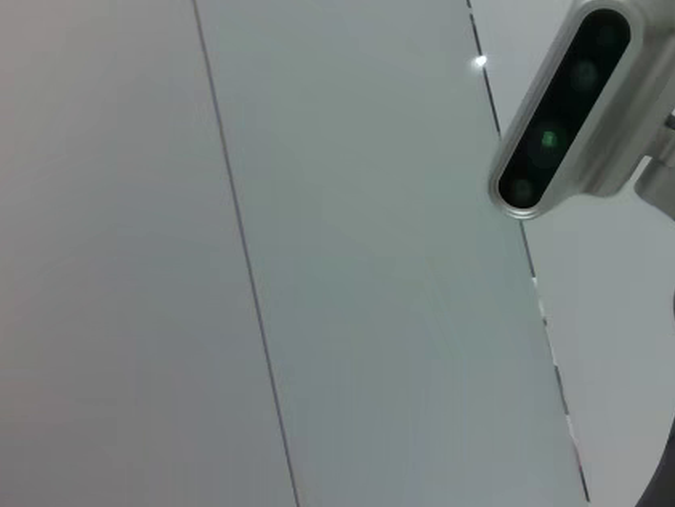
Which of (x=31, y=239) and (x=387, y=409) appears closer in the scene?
(x=31, y=239)

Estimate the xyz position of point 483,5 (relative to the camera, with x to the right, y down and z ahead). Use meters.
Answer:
(0.129, -0.220, 0.869)

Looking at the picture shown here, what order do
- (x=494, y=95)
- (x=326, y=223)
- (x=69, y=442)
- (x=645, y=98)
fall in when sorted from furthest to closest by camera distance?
(x=494, y=95)
(x=326, y=223)
(x=69, y=442)
(x=645, y=98)

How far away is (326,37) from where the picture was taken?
70.5 centimetres

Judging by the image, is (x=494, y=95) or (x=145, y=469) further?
(x=494, y=95)

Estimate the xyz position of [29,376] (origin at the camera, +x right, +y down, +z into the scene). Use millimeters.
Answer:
(-147, 59, 467)

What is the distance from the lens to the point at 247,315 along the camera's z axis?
1.945 feet

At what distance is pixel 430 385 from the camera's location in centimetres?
73.7

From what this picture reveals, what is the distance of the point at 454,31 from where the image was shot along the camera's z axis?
85.4cm

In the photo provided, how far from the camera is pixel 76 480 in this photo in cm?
47.8

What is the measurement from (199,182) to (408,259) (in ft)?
0.713

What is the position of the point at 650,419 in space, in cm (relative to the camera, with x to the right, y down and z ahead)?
(27.0, 14.4, 86.2)

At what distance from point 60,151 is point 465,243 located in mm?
400

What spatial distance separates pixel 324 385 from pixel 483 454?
19.7cm

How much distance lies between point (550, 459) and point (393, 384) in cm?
23.2

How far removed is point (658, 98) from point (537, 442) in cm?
61.5

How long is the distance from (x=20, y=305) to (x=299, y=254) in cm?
21.7

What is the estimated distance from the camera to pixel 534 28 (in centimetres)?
84.8

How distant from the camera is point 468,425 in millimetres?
768

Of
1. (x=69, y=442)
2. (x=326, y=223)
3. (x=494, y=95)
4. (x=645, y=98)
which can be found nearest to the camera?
(x=645, y=98)

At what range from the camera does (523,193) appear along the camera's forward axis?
279mm

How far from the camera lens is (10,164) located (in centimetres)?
47.7
